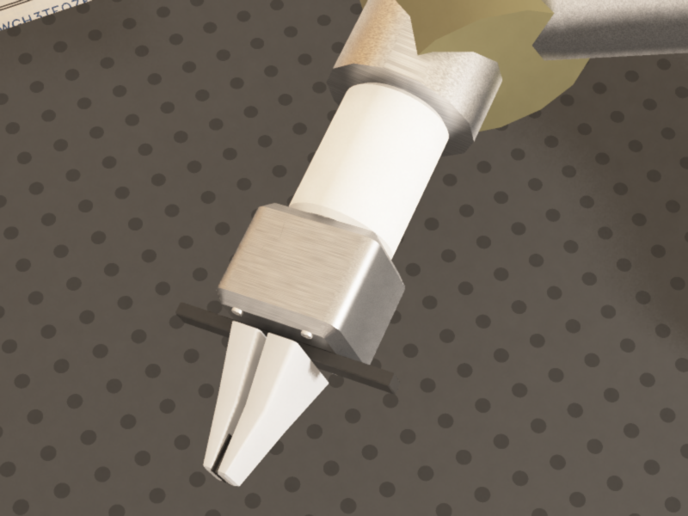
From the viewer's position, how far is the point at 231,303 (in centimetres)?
59.8

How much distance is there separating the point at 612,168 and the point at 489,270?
3.83 inches

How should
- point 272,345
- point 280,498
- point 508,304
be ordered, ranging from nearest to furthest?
point 272,345
point 280,498
point 508,304

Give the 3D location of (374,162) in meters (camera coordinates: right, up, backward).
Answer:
(0.013, 0.041, -0.610)

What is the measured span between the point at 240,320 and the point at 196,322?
22mm

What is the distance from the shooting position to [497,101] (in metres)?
0.666

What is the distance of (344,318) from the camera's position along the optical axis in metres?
0.581

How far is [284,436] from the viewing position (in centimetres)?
72.9

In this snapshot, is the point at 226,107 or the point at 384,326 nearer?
the point at 384,326

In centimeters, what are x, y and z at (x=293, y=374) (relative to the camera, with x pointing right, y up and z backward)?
(-2.1, -4.8, -58.9)

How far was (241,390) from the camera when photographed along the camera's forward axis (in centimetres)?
58.8

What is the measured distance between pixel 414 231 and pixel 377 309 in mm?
183

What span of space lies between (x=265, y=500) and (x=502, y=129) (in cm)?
25.5

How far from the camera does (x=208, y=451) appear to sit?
1.919 feet

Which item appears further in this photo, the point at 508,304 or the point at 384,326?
the point at 508,304

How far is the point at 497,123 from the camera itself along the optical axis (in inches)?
26.91

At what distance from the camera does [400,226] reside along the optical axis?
61.7 centimetres

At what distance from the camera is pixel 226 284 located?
0.599 metres

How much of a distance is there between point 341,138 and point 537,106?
112 millimetres

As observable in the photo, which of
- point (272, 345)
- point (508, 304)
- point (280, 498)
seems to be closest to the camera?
point (272, 345)

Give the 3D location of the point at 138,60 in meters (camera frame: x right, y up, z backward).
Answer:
(-0.119, 0.115, -0.832)

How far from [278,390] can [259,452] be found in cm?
2.9
